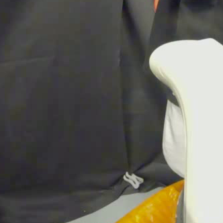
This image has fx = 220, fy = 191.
Could you estimate how far the white garment steamer near x=209, y=134 is from the camera? Tell me briefly.

About 11.6 centimeters.

Does the spot at x=154, y=135 lie farther from the camera than the spot at x=165, y=215?

yes

Would the spot at x=130, y=159 be farther from the viewpoint than the spot at x=117, y=44?

yes

What distance is the spot at x=76, y=72 from the camera at? Tell me briefly.

Roughly 95.6 centimeters from the viewpoint.

depth from camera for the spot at x=75, y=68
Tell me briefly.

Roughly 94.9 centimeters.

Depth of the spot at x=106, y=64 from the viewer? Tell me briefly.

The camera is 101.6 centimeters from the spot at x=106, y=64.

Q: distance between the white garment steamer near x=209, y=134 and the spot at x=165, y=215? Tell me briefly.

Roughly 6.0 centimeters in a straight line.

